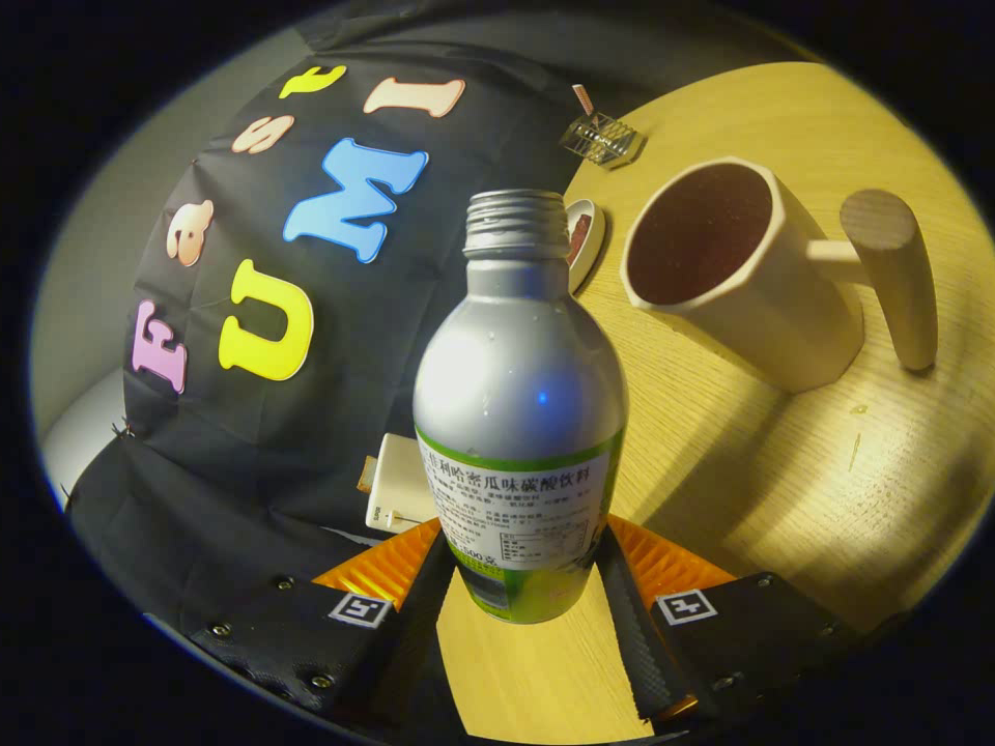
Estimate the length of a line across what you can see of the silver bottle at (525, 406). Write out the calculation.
Actual span ≈ 5.7 cm
Endpoints: (415, 384), (625, 426)
Apparent span = √((625 - 415)² + (426 - 384)²) = 214 px
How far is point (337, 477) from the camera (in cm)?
78.7
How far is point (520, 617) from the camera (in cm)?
12.1
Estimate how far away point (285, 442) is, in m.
0.73
